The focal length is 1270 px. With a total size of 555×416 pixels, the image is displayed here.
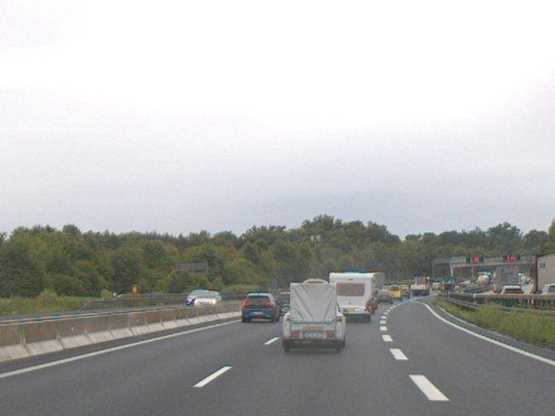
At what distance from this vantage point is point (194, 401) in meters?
18.4

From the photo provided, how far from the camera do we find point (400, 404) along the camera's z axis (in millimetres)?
17761

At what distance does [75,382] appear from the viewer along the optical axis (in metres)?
22.7

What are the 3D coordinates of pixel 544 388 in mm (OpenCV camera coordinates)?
(4503, 2907, 21107)

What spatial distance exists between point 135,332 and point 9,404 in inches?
1033

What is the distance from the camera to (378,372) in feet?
84.0

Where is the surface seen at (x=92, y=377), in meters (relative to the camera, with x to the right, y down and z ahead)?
(-3.42, 3.00, 23.65)

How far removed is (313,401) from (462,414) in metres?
2.89

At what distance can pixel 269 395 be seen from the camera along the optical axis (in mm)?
19317

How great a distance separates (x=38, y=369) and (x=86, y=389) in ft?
19.3

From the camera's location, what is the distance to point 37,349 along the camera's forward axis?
3056cm

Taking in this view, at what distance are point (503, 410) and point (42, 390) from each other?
7.45 m

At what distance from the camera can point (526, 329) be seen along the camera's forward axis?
44.3m

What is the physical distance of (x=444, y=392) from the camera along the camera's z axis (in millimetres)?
20237

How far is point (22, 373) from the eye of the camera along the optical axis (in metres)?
24.7

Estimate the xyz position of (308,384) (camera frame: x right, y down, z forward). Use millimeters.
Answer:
(532, 2941, 22149)
